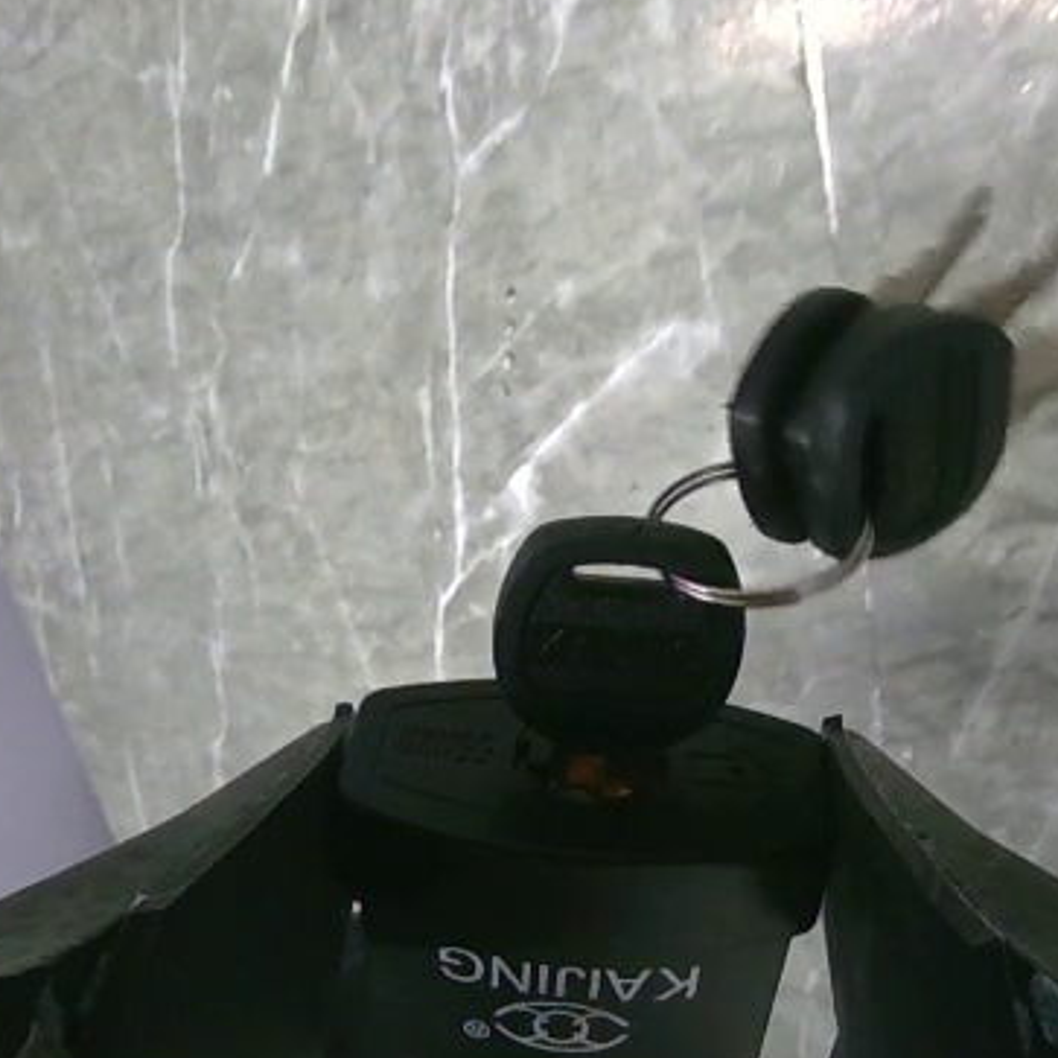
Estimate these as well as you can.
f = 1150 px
Set the gripper width for the key @ (610, 636): how wide is it?
Answer: Approx. 2.8 cm.
Distance, the key @ (610, 636) to the black padlock @ (581, 913)?
Answer: Approx. 3.1 cm.
